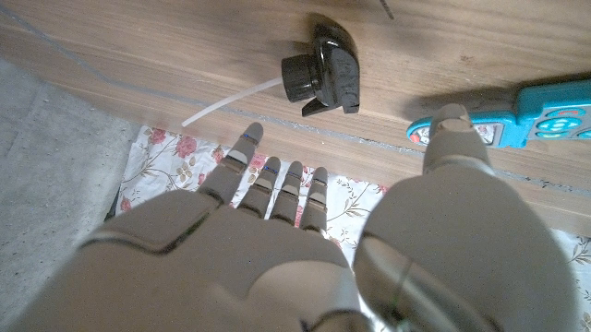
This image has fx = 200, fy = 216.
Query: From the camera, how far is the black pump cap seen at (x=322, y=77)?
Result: approx. 15.3 centimeters
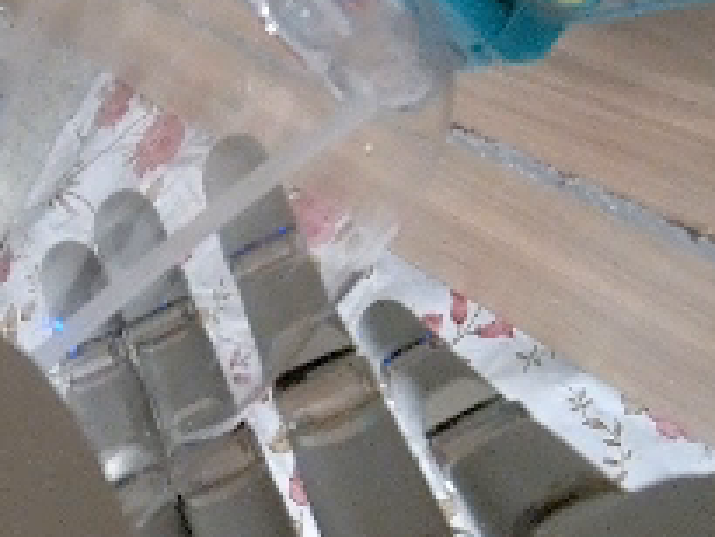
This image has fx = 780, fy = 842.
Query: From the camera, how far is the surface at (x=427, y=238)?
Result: approx. 50.0 centimeters
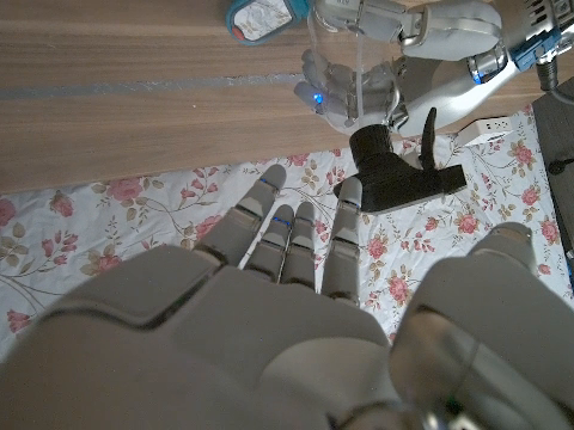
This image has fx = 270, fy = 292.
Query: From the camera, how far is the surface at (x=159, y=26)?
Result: approx. 30.0 centimeters
